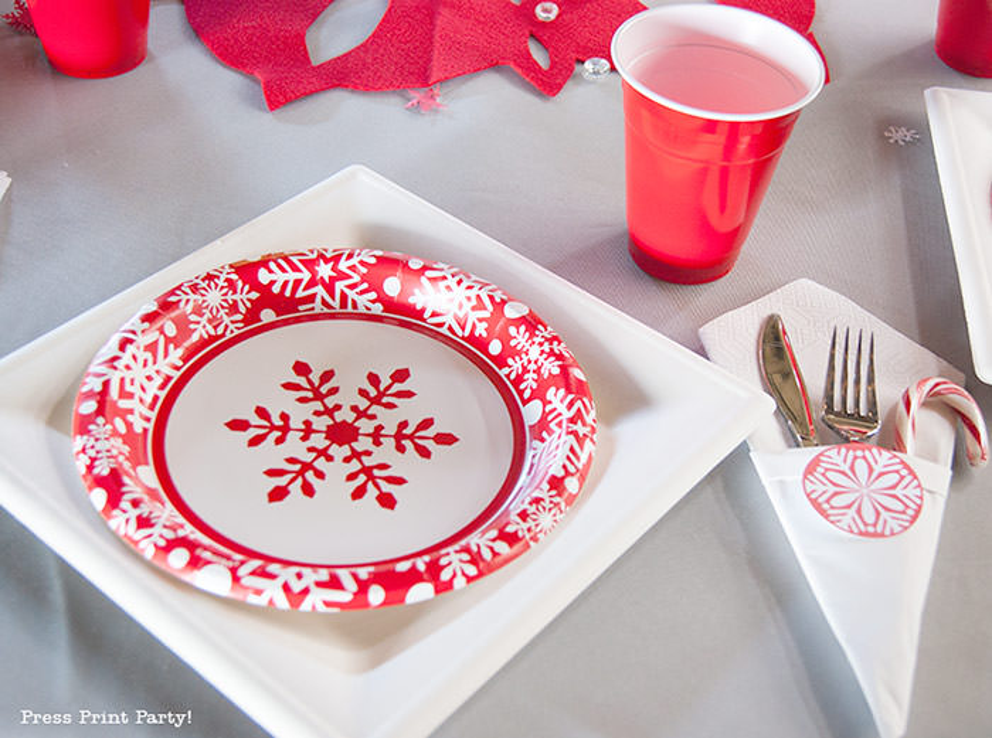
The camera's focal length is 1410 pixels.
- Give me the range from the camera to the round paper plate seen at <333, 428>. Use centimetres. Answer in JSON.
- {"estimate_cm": 56.9}
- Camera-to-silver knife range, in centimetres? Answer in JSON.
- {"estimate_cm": 61.0}
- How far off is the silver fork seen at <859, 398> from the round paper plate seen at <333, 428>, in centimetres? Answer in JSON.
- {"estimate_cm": 22.3}
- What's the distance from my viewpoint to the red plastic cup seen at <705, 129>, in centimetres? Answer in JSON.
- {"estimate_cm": 60.4}
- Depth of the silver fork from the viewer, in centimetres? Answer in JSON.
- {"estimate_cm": 60.1}
